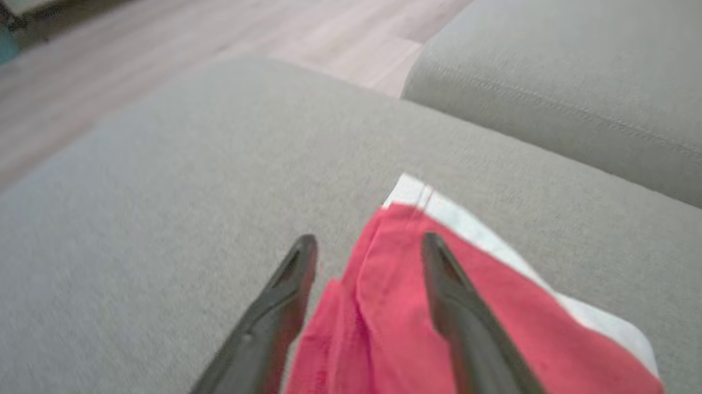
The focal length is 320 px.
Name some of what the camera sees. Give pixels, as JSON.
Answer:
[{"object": "red cloth", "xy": [376, 345]}]

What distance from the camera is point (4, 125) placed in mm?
1367

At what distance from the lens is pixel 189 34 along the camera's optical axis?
1.67m

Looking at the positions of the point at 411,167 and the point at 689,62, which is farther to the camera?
the point at 689,62

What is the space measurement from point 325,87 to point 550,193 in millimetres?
308

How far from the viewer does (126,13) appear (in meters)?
1.98

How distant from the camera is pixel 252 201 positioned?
30.8 centimetres

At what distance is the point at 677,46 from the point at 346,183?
48.1 cm

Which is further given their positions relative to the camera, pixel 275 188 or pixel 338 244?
pixel 275 188

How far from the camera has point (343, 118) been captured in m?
0.38

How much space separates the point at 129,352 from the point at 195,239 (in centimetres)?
9.9

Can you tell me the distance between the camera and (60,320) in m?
0.27

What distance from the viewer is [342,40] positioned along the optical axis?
1361 mm

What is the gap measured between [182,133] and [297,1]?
5.357ft

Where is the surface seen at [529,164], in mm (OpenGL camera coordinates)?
(164, 29, -289)

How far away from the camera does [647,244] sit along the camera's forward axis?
0.22 meters

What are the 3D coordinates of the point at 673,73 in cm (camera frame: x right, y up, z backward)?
(39.5, 15.3, -37.2)

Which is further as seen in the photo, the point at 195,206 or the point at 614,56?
the point at 614,56
